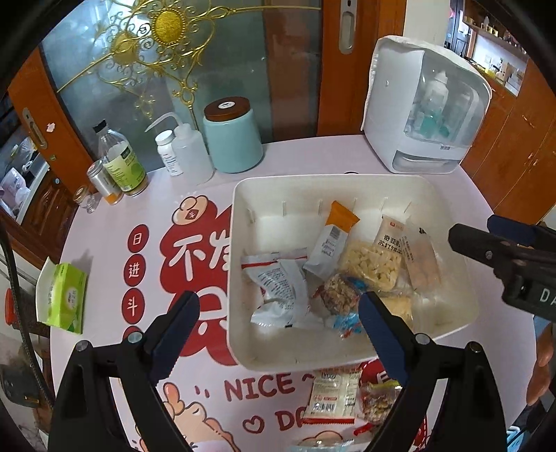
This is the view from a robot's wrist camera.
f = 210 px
(1) Depth to point <116, 270>, please. Answer in millimeters. Reply in plain English.
Solution: Roughly 316 millimetres from the viewpoint.
(2) Is point <339, 411> further back in the scene than point <369, 91>?
Solution: no
(3) ok so point <377, 298> and point <259, 304>, which one is further away from the camera in this shot
Reply in plain English.
Solution: Point <259, 304> is further away.
(4) So how far is point <339, 411> from point <116, 270>? Answer in millimeters. Reply in plain English.
Solution: I get 429 millimetres.
(5) camera to point <292, 278> distance pls
Answer in millimeters. Reply in plain English.
Solution: Maybe 244 millimetres.
(6) What's the z-distance of point <230, 389> from the camera? Answer in millimeters. Reply in plain English.
Solution: Roughly 223 millimetres from the viewpoint.
